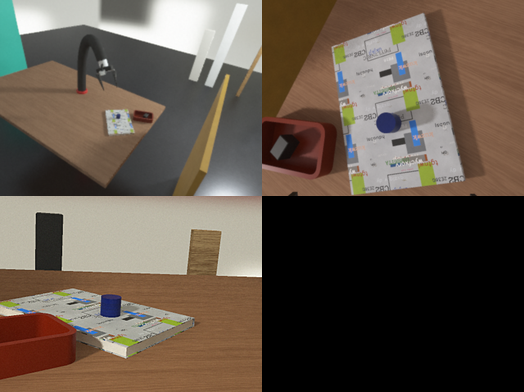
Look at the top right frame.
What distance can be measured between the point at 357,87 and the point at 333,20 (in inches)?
5.74

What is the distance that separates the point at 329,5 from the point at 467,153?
2.398 ft

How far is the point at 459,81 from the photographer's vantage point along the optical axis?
31.9 cm

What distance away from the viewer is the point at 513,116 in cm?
29.0

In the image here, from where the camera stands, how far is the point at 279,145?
0.376m

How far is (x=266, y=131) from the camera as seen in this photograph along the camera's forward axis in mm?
404

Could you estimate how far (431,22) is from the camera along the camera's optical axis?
0.345 meters

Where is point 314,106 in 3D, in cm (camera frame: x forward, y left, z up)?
(40.0, 14.0, -1.5)

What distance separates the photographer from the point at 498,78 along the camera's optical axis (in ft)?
0.990

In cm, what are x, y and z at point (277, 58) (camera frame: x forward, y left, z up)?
(73.5, 38.2, 12.9)

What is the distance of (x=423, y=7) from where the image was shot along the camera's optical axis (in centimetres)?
35.2

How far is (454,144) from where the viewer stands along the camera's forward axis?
0.298 meters

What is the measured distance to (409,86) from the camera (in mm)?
329

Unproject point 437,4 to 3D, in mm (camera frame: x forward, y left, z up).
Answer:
(345, -69, 145)
